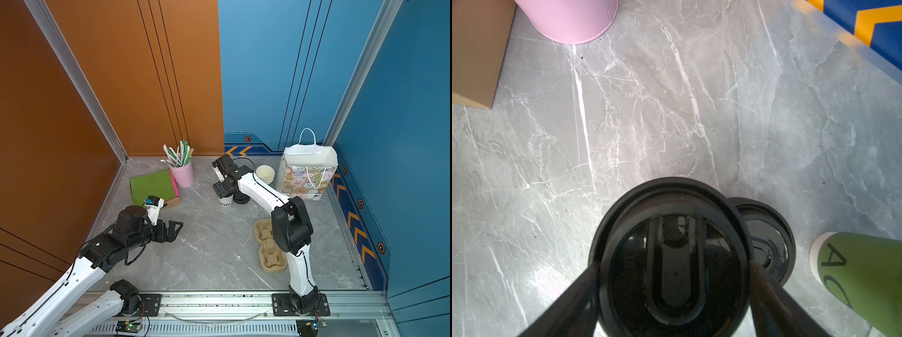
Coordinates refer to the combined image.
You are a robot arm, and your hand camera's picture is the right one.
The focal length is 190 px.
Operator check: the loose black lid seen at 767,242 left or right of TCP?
right

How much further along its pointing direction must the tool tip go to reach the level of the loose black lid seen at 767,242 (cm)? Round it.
6

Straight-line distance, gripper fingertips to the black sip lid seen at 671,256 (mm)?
14

